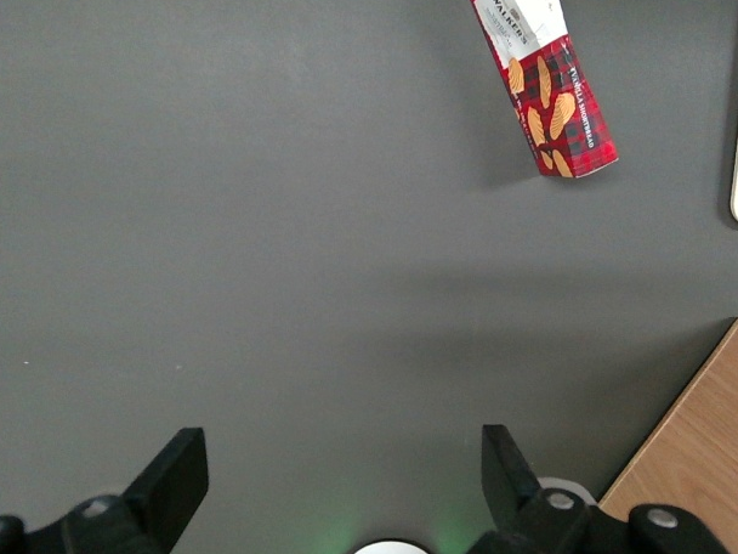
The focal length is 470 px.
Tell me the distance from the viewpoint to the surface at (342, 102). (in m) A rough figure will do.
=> Around 0.52 meters.
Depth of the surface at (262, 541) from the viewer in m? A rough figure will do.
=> Around 0.68 meters.
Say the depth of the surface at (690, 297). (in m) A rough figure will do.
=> Around 0.56 meters.
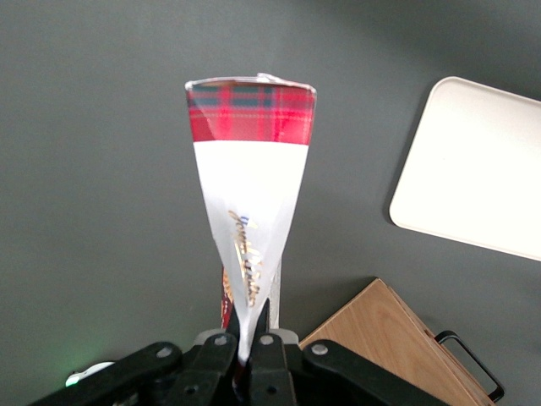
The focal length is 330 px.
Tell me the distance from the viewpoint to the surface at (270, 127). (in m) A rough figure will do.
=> Around 0.11 meters.
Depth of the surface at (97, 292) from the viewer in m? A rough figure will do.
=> Around 0.62 meters.
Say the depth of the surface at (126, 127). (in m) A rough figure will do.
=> Around 0.55 meters.
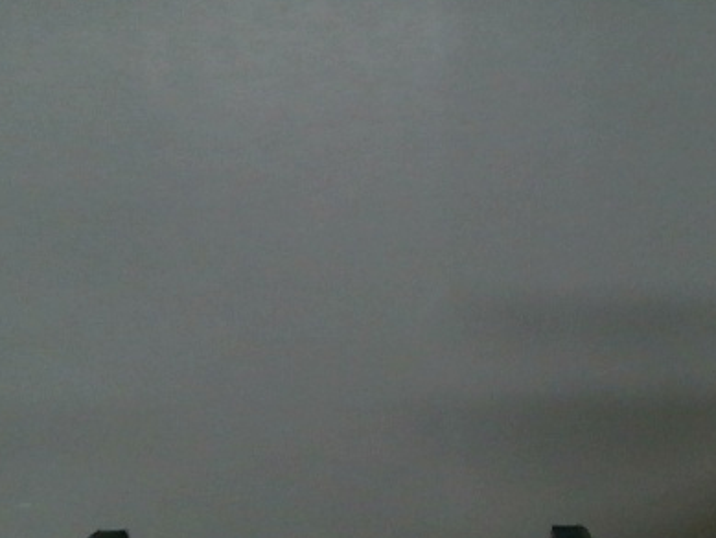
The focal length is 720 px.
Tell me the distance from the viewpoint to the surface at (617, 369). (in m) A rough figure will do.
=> Around 0.52 meters.
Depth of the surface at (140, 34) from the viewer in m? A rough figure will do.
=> Around 0.53 meters.
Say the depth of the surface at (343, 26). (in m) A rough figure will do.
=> Around 0.51 meters.
